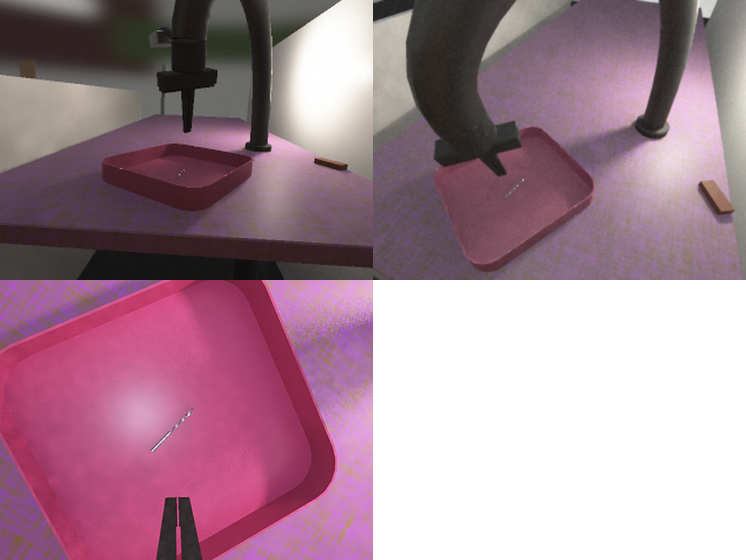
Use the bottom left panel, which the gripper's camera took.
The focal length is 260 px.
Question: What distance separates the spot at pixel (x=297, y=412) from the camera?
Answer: Estimated at 11.6 inches.

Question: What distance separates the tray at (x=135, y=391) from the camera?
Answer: Estimated at 10.2 inches.

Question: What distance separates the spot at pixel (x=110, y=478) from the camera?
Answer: Estimated at 10.1 inches.

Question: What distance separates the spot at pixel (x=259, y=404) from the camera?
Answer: Estimated at 11.3 inches.

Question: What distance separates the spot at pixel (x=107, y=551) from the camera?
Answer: Estimated at 10.2 inches.

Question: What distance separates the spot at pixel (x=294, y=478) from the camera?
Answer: Estimated at 11.7 inches.

